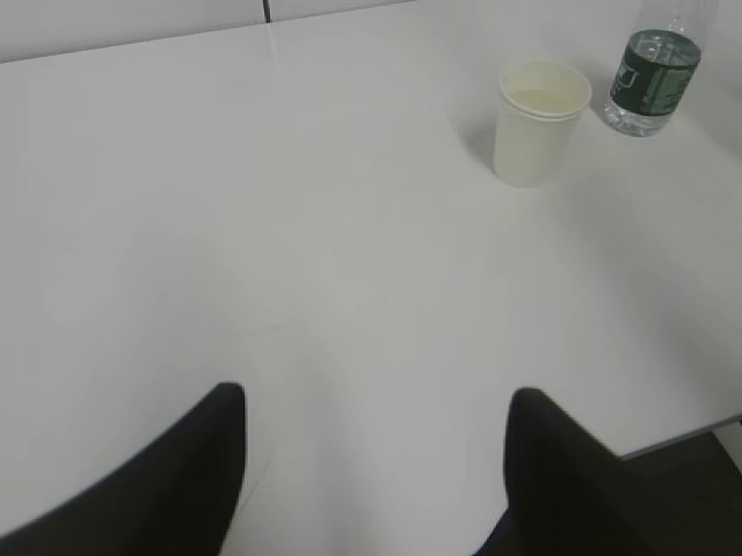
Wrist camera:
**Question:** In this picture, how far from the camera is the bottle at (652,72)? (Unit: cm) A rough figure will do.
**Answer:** Roughly 49cm from the viewpoint.

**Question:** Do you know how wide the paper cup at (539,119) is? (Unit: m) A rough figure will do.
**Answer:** Probably around 0.06m.

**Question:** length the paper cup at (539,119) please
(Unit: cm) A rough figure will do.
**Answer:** I'd guess 10cm.

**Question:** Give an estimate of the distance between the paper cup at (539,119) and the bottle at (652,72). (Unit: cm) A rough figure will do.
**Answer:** That's roughly 13cm.

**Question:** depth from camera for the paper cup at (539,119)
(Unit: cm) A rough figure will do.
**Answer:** Looks like 43cm.

